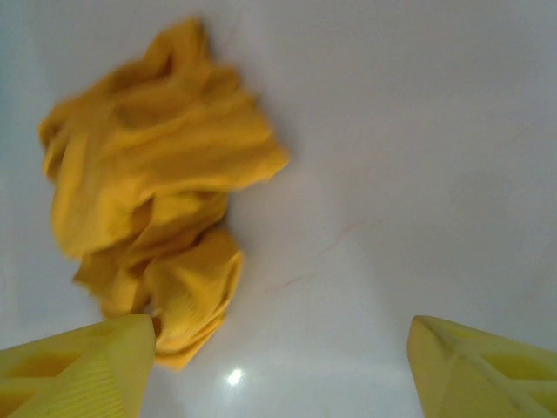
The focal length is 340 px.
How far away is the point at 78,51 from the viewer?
36.2 centimetres

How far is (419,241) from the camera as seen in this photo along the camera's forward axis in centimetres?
20.2

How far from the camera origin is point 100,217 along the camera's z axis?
21.8 cm

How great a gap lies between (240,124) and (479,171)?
0.473 feet

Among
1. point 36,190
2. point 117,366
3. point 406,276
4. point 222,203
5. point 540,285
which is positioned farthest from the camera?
point 36,190

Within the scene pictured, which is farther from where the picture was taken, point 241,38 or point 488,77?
point 241,38

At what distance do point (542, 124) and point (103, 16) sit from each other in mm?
381

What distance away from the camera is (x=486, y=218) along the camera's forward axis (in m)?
0.185

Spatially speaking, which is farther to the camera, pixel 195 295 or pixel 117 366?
pixel 195 295

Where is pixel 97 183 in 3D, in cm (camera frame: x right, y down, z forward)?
(-10.9, -1.6, 20.6)

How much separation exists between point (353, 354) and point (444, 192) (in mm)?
119

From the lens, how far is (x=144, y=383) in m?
0.090

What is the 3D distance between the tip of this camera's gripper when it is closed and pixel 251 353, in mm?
190

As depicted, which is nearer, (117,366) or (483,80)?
(117,366)

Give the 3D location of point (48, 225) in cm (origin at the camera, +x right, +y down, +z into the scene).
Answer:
(-27.3, 2.0, 40.5)

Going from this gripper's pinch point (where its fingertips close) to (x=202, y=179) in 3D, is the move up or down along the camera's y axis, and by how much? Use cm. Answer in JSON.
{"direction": "up", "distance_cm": 5.1}

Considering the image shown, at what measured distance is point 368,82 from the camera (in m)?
0.213

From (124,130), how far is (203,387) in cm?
22.2

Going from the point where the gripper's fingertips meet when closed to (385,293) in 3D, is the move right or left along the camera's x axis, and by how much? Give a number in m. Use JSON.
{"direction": "right", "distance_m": 0.067}

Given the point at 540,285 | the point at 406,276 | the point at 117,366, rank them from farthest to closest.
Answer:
the point at 406,276, the point at 540,285, the point at 117,366

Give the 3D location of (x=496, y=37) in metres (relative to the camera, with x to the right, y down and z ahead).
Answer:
(0.116, -0.091, 0.179)

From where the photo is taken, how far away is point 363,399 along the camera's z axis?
0.223 meters

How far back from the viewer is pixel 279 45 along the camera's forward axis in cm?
24.3

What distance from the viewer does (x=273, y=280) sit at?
9.97 inches

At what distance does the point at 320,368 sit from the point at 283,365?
0.030 meters

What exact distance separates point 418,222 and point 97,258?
22.7cm

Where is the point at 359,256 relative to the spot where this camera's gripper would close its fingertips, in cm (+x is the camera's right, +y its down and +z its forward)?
(5.2, -0.3, 12.7)
